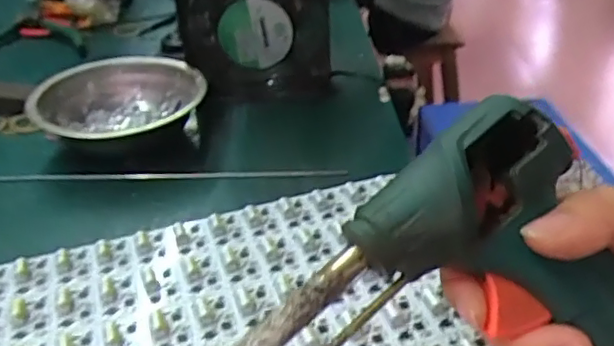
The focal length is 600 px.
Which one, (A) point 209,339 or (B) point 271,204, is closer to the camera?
(A) point 209,339

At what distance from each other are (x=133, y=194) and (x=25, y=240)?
0.247 feet

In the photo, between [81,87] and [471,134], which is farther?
[81,87]

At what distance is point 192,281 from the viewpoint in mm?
333

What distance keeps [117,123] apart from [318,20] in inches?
8.35

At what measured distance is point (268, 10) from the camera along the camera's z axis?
19.36 inches

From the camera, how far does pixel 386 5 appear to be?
146.7cm

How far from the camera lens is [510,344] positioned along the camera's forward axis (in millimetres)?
230

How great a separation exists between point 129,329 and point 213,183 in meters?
0.14

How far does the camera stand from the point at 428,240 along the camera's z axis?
0.23 meters

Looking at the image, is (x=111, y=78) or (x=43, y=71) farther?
(x=43, y=71)

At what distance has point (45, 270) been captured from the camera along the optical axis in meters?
0.35

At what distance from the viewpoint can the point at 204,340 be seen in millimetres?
297

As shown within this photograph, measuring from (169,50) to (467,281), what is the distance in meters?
0.47

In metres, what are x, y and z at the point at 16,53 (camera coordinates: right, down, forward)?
(-0.322, -0.133, 0.671)

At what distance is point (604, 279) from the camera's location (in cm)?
23.4

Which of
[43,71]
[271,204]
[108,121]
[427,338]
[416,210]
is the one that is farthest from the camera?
[43,71]

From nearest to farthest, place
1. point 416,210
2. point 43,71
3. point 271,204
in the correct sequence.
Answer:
point 416,210
point 271,204
point 43,71

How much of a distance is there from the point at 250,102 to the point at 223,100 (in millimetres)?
24

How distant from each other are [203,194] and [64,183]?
3.92 inches

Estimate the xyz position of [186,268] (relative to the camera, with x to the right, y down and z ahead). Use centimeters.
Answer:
(-6.7, 5.3, 33.4)

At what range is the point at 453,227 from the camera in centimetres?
22.3

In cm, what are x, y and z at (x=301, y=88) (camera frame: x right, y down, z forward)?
(-0.5, -7.4, 52.7)
